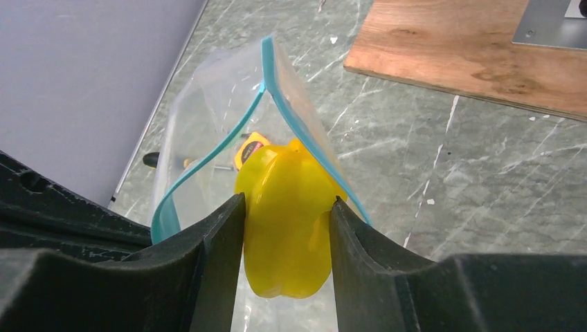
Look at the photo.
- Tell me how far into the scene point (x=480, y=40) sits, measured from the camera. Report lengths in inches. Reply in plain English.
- In this image, the depth of point (x=480, y=40) is roughly 12.3 in.
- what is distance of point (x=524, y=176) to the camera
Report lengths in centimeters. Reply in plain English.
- The distance from the camera to point (x=524, y=176) is 27.2 cm.
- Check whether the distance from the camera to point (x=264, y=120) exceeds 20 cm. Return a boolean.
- True
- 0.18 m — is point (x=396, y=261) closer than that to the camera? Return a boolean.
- True
